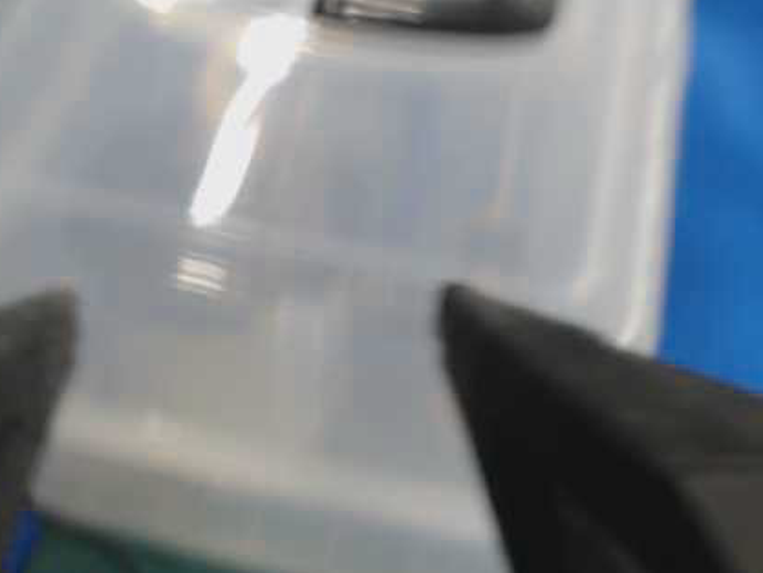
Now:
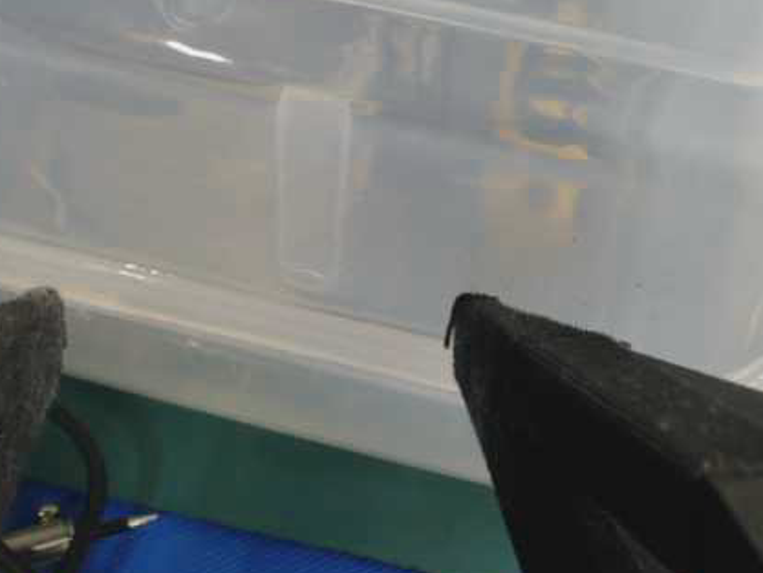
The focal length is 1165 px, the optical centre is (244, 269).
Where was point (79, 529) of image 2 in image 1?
out of view
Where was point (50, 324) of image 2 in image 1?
on the gripper
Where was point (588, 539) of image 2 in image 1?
on the gripper
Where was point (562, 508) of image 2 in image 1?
on the gripper
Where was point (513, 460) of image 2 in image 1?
on the gripper
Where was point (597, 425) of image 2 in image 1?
on the gripper
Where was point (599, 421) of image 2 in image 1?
on the gripper
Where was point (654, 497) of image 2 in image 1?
on the gripper
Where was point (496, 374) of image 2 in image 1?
on the gripper
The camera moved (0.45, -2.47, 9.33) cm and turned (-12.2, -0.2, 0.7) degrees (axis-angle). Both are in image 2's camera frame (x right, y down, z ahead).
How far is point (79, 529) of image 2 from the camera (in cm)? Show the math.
Same point in image 1: out of view, so can't triangulate
Depth by eye: about 26.6 cm
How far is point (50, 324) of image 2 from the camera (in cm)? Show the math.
Same point in image 1: it moves with the camera, so can't triangulate
Depth by eye: about 15.8 cm
